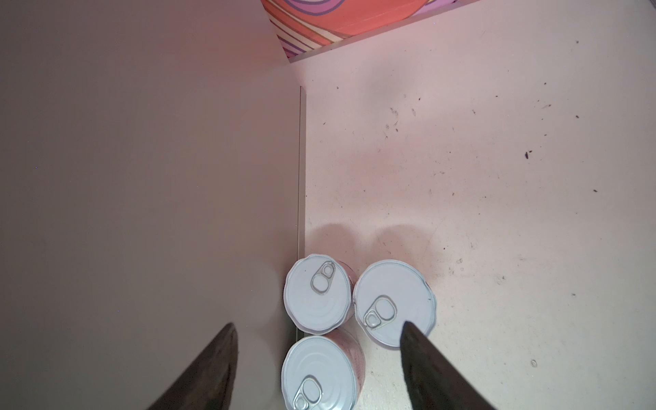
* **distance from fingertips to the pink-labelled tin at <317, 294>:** 6 inches
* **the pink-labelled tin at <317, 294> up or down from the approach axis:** down
